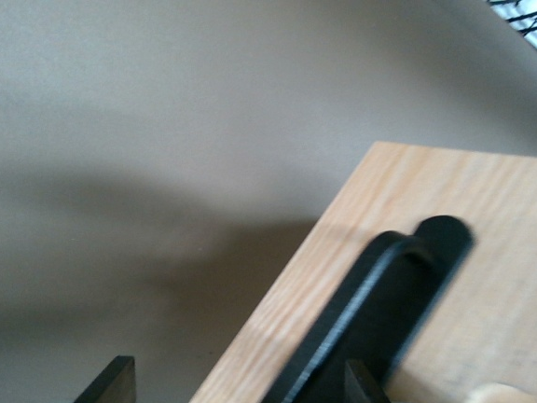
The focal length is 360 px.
Left or right: which way must the jaws travel to line up with the handle at (x=366, y=326)?
Right
In the camera on the hand, the handle at (x=366, y=326) is how much up or down from the gripper center line?
Up by 1.1 cm
